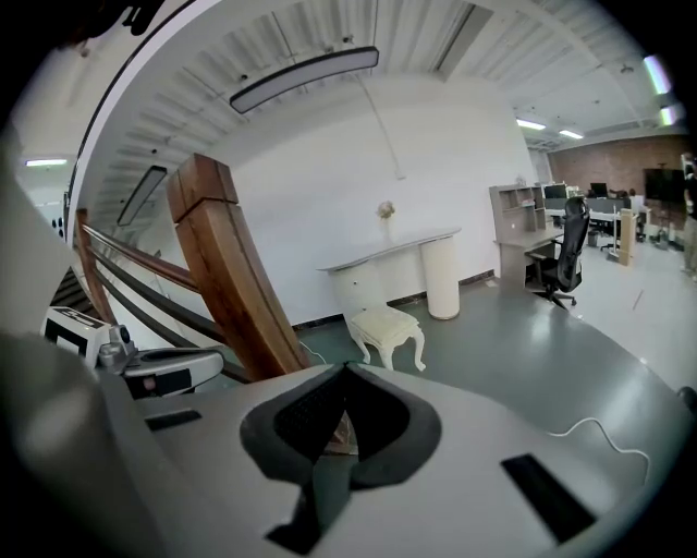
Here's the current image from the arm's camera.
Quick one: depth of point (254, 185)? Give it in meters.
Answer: About 1.453 m
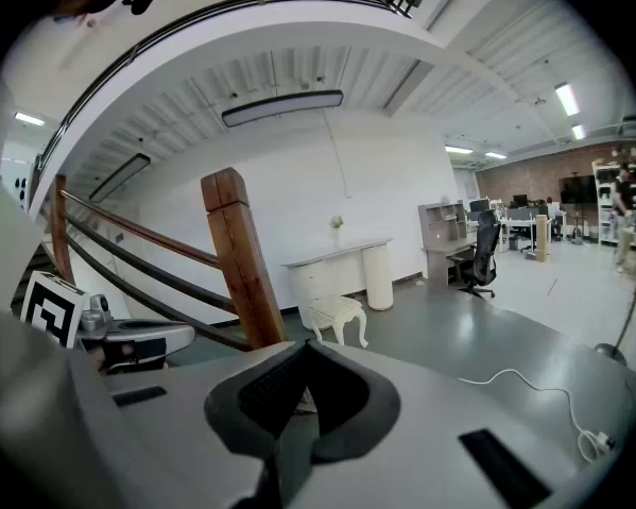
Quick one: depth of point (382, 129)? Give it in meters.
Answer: About 1.849 m
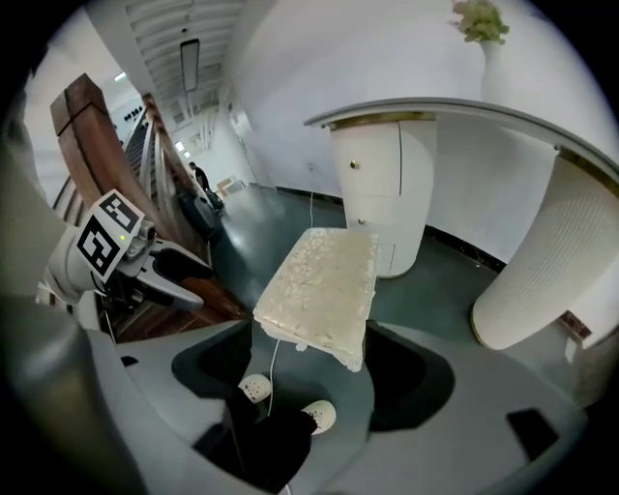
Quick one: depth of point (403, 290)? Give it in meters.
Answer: About 0.646 m
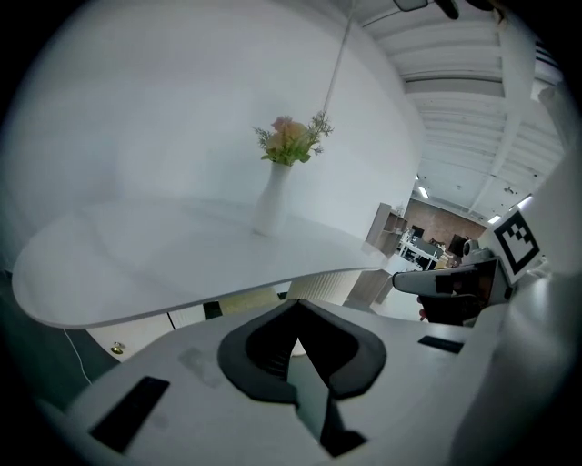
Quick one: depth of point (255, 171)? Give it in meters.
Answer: About 0.618 m
